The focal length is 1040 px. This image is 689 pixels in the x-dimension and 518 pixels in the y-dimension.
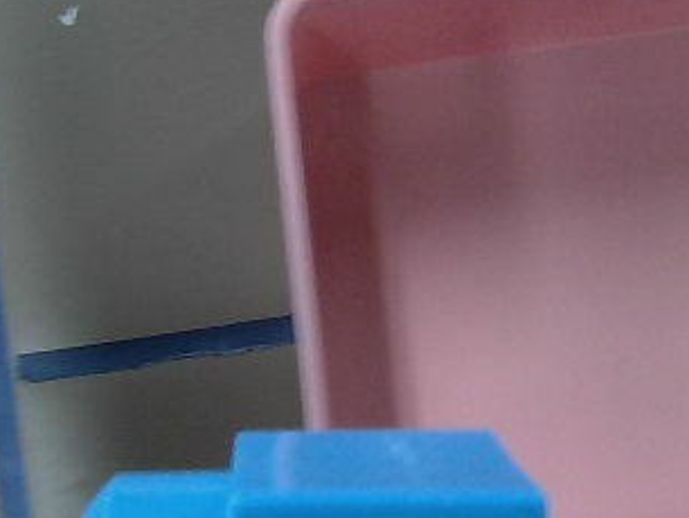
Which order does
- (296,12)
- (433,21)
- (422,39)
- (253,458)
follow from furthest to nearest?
(422,39), (433,21), (296,12), (253,458)

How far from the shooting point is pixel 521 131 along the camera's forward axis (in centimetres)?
36.0

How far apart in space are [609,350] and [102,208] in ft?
0.584

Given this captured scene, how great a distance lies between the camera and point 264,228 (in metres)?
0.354

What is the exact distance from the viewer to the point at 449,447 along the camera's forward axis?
144 mm

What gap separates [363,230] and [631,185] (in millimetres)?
92

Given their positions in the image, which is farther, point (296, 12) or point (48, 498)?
point (48, 498)

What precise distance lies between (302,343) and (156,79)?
136mm

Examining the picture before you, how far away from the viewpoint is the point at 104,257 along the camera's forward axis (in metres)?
0.349

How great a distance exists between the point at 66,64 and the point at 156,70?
3.1 centimetres

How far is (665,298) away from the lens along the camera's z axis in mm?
367

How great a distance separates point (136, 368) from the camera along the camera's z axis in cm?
35.1

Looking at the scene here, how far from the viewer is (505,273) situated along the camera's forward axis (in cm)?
36.0

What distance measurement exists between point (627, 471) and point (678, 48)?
14.4cm

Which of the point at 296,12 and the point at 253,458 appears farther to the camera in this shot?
the point at 296,12

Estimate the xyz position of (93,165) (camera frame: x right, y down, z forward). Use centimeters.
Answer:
(-8.5, -3.2, 34.8)

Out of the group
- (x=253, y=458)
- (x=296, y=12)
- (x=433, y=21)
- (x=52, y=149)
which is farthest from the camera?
(x=52, y=149)

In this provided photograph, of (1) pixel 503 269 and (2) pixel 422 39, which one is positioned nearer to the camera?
(2) pixel 422 39

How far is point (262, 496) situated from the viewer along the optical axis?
123 mm

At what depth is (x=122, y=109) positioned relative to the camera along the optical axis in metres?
0.349

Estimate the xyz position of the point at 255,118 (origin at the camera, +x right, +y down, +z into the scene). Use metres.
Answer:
(-0.030, -0.048, 0.353)

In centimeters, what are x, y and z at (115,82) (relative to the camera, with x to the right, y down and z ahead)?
(-7.7, -6.0, 34.8)

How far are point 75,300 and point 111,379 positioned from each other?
30 mm
